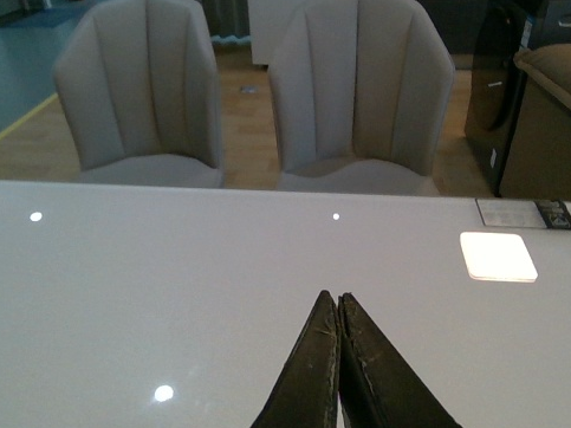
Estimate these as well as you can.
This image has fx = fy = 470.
true distance the point at (172, 354) to the point at (354, 6): 92 centimeters
sensor-to-point at (63, 367) distance: 52 centimeters
measured distance the point at (542, 257) to the point at (63, 367): 63 centimeters
estimated 3D distance, the point at (406, 71) to the point at (430, 104): 10 centimeters
